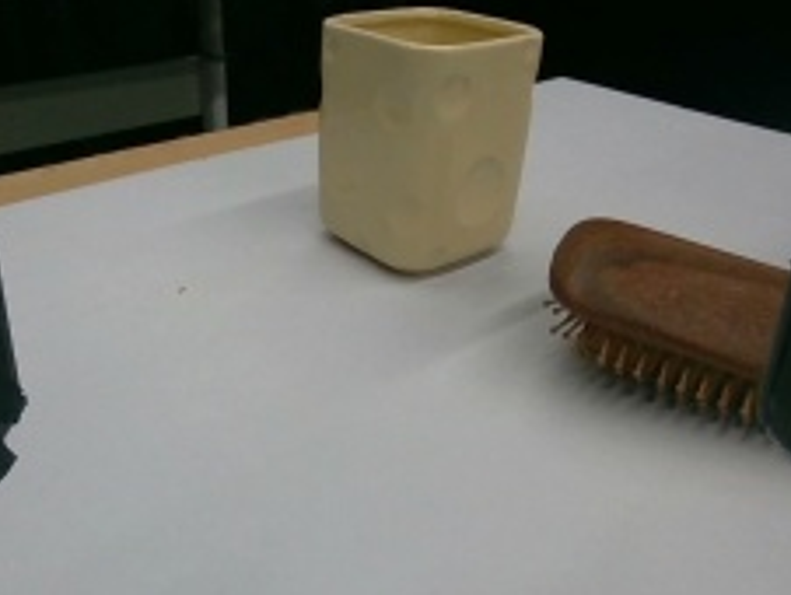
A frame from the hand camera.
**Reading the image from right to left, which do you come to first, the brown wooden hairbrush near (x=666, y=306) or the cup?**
the brown wooden hairbrush

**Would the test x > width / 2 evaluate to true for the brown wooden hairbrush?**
yes

